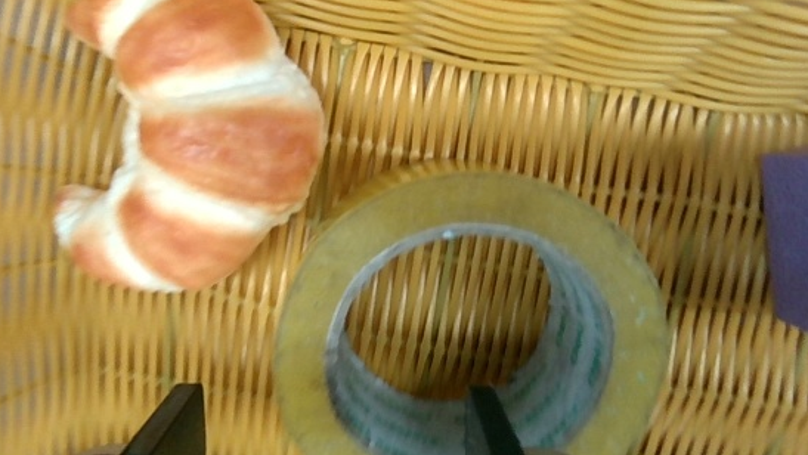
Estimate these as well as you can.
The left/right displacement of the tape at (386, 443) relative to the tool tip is 1.6 cm right.
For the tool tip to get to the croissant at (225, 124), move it 2.9 cm left, 8.7 cm up and 0.2 cm back.
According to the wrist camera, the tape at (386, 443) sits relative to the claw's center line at 1.3 cm down.
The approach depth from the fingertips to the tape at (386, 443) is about 1.7 cm.
